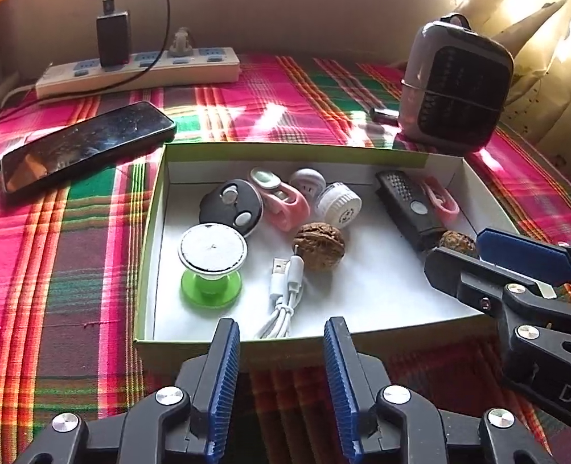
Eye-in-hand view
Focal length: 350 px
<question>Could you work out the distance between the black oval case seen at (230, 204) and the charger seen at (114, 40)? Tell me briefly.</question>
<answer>approx 297 mm</answer>
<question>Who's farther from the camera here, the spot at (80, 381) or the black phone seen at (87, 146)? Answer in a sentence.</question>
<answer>That would be the black phone seen at (87, 146).</answer>
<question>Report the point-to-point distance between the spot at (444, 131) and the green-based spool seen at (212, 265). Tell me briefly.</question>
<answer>Around 288 mm, point to point.</answer>
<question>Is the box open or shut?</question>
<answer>open</answer>
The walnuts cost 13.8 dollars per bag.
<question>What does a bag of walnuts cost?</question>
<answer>13.8 dollars</answer>
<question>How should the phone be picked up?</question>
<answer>Grip it gently by its edges to avoid pressing on the screen.</answer>
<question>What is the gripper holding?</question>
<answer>nothing</answer>
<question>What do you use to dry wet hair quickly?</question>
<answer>a hair dryer</answer>
